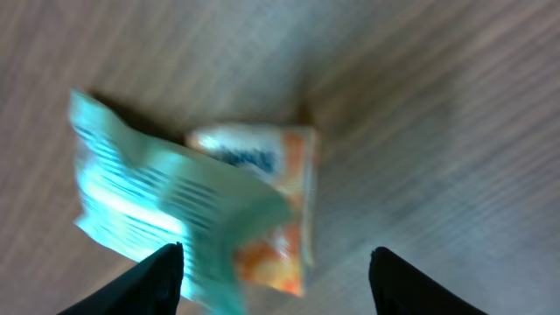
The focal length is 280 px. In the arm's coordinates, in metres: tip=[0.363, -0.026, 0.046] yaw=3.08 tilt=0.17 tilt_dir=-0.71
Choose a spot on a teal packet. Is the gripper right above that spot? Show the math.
Teal packet: pixel (135, 174)
Spot straight below the gripper: (291, 192)
Error right in the picture ≈ -0.069 m
Error up in the picture ≈ 0.014 m
Picture right, in the arm's axes = (cos(yaw), sin(yaw)) = (cos(3.08), sin(3.08)) = (-0.998, 0.062)
Picture up, in the arm's axes = (-sin(yaw), cos(yaw)) = (-0.062, -0.998)
Move = error right × picture right + error up × picture up = -0.069 × (-0.998, 0.062) + 0.014 × (-0.062, -0.998) = (0.068, -0.018) m
Goal = tip + move = (0.363, -0.026) + (0.068, -0.018) = (0.431, -0.044) m
Length of the move = √(0.068² + (-0.018)²) = 0.070 m
Lined up (within 0.02 m)? 0.070 ≥ 0.02, so no
